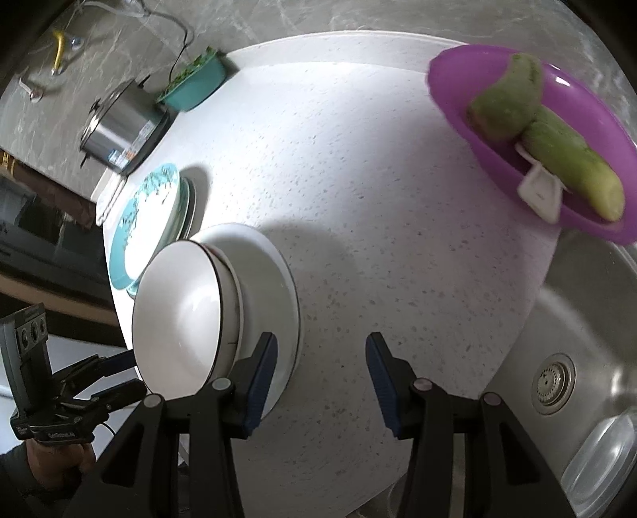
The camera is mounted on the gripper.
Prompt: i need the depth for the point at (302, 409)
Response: approximately 0.185 m

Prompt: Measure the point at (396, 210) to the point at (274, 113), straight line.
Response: approximately 0.246 m

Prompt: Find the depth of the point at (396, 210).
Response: approximately 0.206 m

